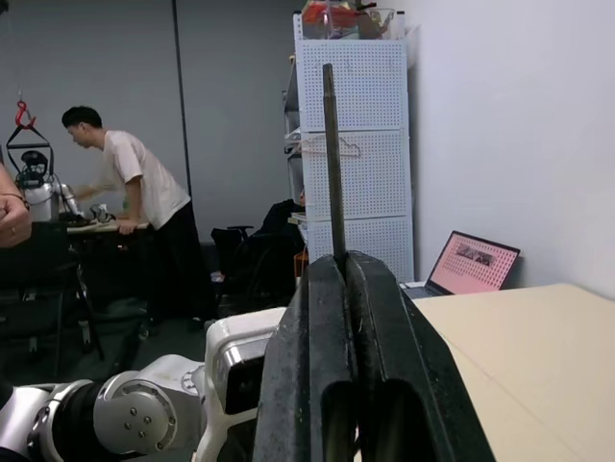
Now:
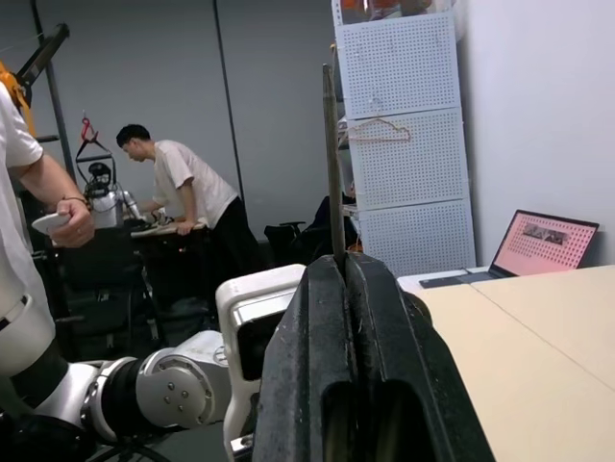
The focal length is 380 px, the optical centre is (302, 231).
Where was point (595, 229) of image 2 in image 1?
[516, 254]
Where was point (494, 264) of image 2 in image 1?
[430, 280]
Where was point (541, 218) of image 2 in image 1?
[473, 240]
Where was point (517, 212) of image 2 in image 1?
[453, 232]
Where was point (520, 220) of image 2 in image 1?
[455, 241]
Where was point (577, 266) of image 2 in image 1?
[500, 286]
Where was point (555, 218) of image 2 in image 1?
[485, 241]
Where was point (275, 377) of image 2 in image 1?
on the gripper
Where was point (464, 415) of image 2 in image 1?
on the gripper
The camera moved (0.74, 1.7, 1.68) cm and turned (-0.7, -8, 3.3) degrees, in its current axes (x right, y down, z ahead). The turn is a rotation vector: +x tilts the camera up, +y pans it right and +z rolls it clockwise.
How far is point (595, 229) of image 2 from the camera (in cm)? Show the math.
In image 1: (516, 254)
Lens distortion: small
With the camera's turn undone = (516, 254) rotated by (0.7, 8, -3.3) degrees = (593, 236)
Shift in y = 236 - 229 = 7 px, too small to triangulate
Depth: about 88.5 cm
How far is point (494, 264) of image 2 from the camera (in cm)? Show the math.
In image 1: (430, 280)
Lens distortion: small
With the camera's turn undone = (430, 280) rotated by (0.7, 8, -3.3) degrees = (495, 269)
Shift in y = 269 - 264 = 5 px, too small to triangulate
Depth: about 124.2 cm
